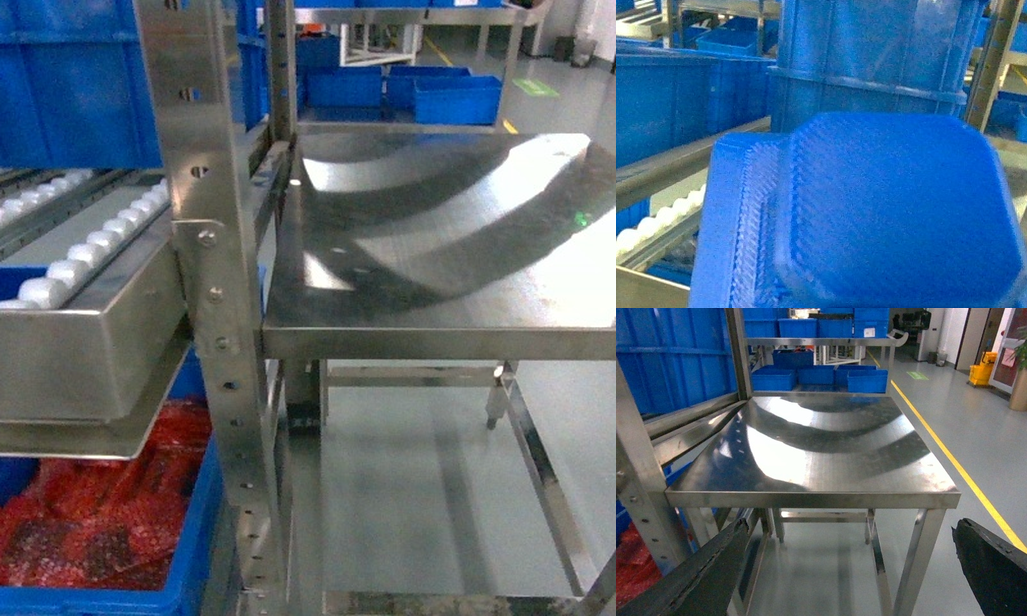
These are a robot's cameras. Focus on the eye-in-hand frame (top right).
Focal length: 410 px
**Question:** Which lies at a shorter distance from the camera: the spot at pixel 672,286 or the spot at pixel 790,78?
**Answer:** the spot at pixel 672,286

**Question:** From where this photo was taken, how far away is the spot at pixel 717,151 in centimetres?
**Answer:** 7.7 centimeters

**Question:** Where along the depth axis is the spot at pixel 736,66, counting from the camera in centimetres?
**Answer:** 89.0 centimeters

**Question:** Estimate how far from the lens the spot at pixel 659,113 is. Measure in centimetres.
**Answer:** 66.0 centimeters

